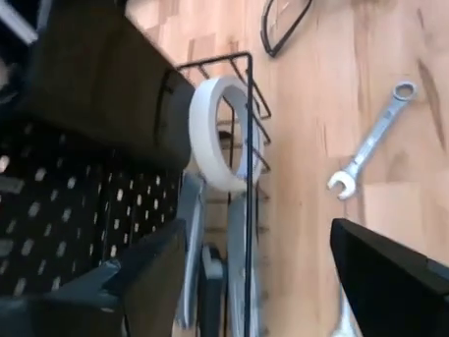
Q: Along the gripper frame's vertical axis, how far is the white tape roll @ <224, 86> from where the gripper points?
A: up by 3.8 centimetres
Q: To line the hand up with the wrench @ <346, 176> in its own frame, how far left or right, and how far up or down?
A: right by 9.8 centimetres, down by 4.7 centimetres
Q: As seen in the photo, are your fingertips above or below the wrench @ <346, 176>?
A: below
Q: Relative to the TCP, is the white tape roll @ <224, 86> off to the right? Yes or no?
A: no
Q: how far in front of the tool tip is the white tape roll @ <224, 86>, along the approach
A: 17.8 centimetres
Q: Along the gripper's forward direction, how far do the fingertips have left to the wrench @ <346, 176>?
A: 19.7 centimetres
